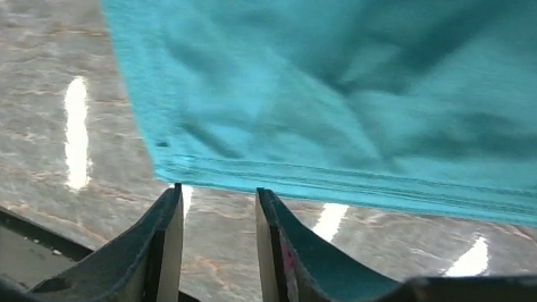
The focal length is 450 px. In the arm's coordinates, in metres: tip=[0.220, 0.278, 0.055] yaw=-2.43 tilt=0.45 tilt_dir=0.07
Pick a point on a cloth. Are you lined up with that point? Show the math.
Cloth: pixel (354, 33)
Going straight down, the gripper lands at: (257, 132)
Error right in the picture ≈ 0.032 m
Error up in the picture ≈ 0.048 m
Picture right, in the arm's axes = (cos(yaw), sin(yaw)) = (cos(-2.43), sin(-2.43)) = (-0.757, -0.653)
Picture up, in the arm's axes = (-sin(yaw), cos(yaw)) = (0.653, -0.757)
Move = error right * picture right + error up * picture up = 0.032 * (-0.757, -0.653) + 0.048 * (0.653, -0.757) = (0.007, -0.057) m
Target = tip + move = (0.220, 0.278) + (0.007, -0.057) = (0.227, 0.221) m
Length of the move = sqrt(0.007^2 + (-0.057)^2) = 0.057 m
Lined up (within 0.02 m)? 0.057 >= 0.02, so no
